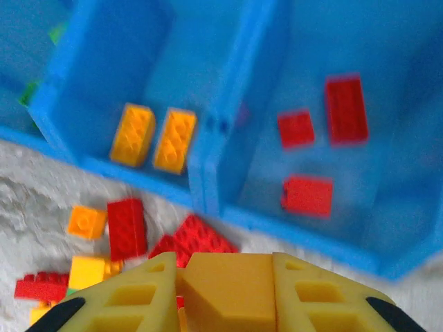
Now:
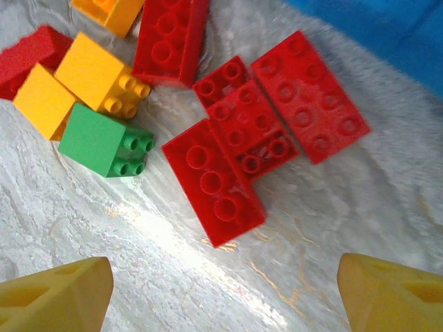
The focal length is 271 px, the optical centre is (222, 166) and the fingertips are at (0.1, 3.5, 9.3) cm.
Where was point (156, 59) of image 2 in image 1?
[122, 249]
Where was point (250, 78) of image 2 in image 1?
[175, 244]
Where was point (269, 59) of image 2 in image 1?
[180, 233]
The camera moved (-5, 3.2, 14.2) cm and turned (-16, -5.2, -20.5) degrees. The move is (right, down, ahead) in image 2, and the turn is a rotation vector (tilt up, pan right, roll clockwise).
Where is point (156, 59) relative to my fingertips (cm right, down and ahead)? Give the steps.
In image 1: (122, 249)
Lens distortion: small
Corrected for the turn = (122, 249) rotated by (16, 5.2, 20.5) degrees = (143, 138)
Shift in y = 138 - 59 = 79 px
Pixels from centre = 138 - 166 = -28 px
Depth = (focal length * move down - pixels from centre * move ahead) / shift = (271 * 3.2 - (-28) * 14.2) / 79 = (867.2 - (-397.6)) / 79 = 1264.8 / 79 = 16.0 cm
Right of the camera = (x - centre x) * depth / focal length = (156 - 222) * 16.0 / 271 = -3.9 cm
Down from the camera = (y - centre y) * depth / focal length = (59 - 166) * 16.0 / 271 = -6.3 cm
From the fingertips = (right, down, depth) - fingertips = (-3.9, -6.3, 16.0) - (0.1, 3.5, 9.3) = (-4.0, -9.8, 6.7) cm
Would the fingertips close on that exact spot? no
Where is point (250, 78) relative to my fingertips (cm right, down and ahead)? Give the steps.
In image 1: (175, 244)
Lens distortion: small
Corrected for the turn = (175, 244) rotated by (16, 5.2, 20.5) degrees = (191, 151)
Shift in y = 151 - 78 = 73 px
Pixels from centre = 151 - 166 = -15 px
Depth = (focal length * move down - pixels from centre * move ahead) / shift = (271 * 3.2 - (-15) * 14.2) / 73 = (867.2 - (-213)) / 73 = 1080.2 / 73 = 14.8 cm
Right of the camera = (x - centre x) * depth / focal length = (250 - 222) * 14.8 / 271 = 1.5 cm
Down from the camera = (y - centre y) * depth / focal length = (78 - 166) * 14.8 / 271 = -4.8 cm
From the fingertips = (right, down, depth) - fingertips = (1.5, -4.8, 14.8) - (0.1, 3.5, 9.3) = (1.4, -8.3, 5.5) cm
Would the fingertips close on that exact spot? no
